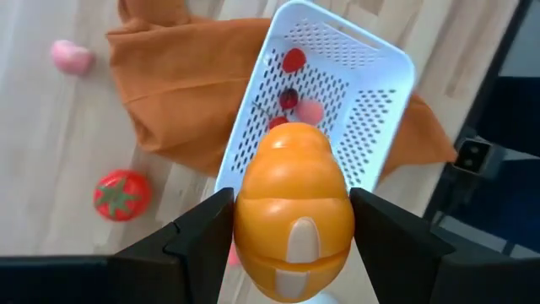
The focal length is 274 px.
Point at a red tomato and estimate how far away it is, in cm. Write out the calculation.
Position in the image: (122, 194)
Endpoints: (122, 170), (122, 221)
Size in the image = 221 − 170 = 51 px
True size ≈ 5.2 cm
Depth = focal length × true size / size in the image = 274 × 5.2 / 51 = 27.9 cm
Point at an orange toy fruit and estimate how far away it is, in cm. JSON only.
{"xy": [294, 210], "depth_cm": 8.4}
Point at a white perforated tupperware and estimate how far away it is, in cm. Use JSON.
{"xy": [325, 93], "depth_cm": 33.2}
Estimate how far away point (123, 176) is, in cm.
27.6
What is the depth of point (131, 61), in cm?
27.5
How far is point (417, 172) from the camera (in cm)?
38.8
